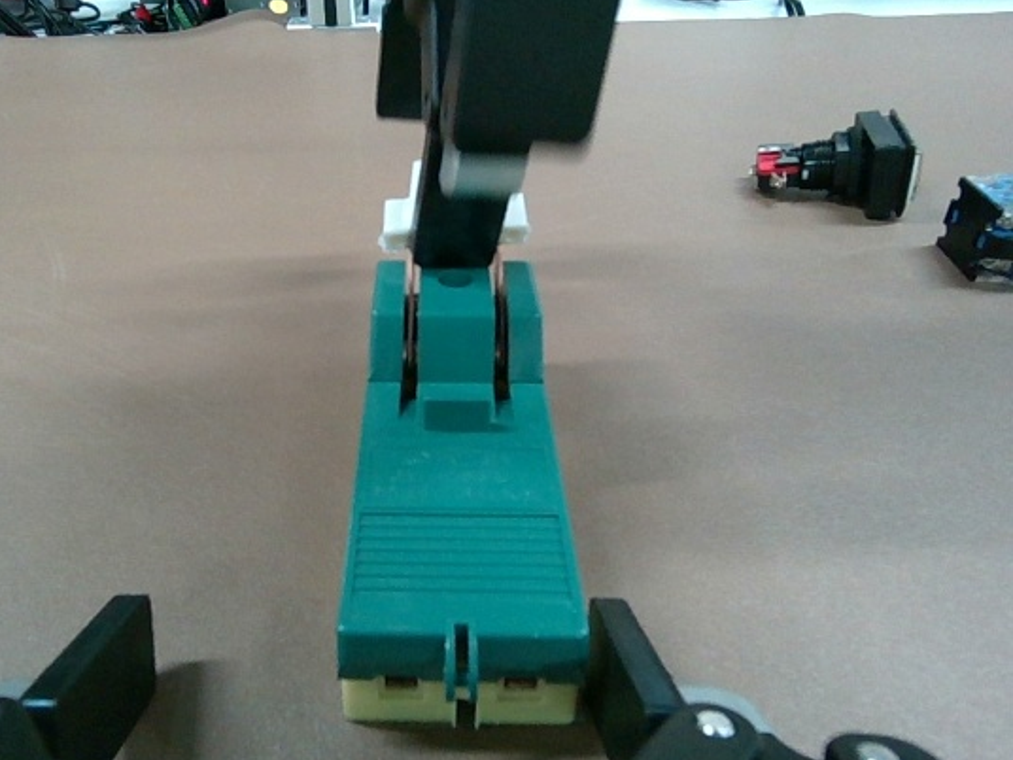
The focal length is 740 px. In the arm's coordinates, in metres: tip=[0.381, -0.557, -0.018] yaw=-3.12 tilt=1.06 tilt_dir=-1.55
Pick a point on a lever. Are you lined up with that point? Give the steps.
Lever: pixel (399, 225)
Where the gripper would land if lowered vertically: (368, 640)
Gap right in the image ≈ 0.008 m
Gap up in the image ≈ 0.086 m
Image right, in the arm's axes = (cos(yaw), sin(yaw)) = (cos(-3.12), sin(-3.12)) = (-1.000, -0.022)
Image up, in the arm's axes = (-sin(yaw), cos(yaw)) = (0.022, -1.000)
Move = gap right * image right + gap up * image up = 0.008 * (-1.000, -0.022) + 0.086 * (0.022, -1.000) = (-0.006, -0.086) m
Goal = tip + move = (0.381, -0.557) + (-0.006, -0.086) = (0.375, -0.643) m
Length of the move = sqrt((-0.006)^2 + (-0.086)^2) = 0.086 m
Lined up (within 0.02 m)? 0.086 >= 0.02, so no
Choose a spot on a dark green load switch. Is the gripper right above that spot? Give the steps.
Dark green load switch: pixel (460, 490)
Where the gripper would land if lowered vertically: (368, 640)
Gap right in the image ≈ 0.020 m
Gap up in the image ≈ 0.008 m
Image right, in the arm's axes = (cos(yaw), sin(yaw)) = (cos(-3.12), sin(-3.12)) = (-1.000, -0.022)
Image up, in the arm's axes = (-sin(yaw), cos(yaw)) = (0.022, -1.000)
Move = gap right * image right + gap up * image up = 0.020 * (-1.000, -0.022) + 0.008 * (0.022, -1.000) = (-0.020, -0.008) m
Goal = tip + move = (0.381, -0.557) + (-0.020, -0.008) = (0.361, -0.565) m
Length of the move = sqrt((-0.020)^2 + (-0.008)^2) = 0.022 m
Lined up (within 0.02 m)? 0.022 >= 0.02, so no
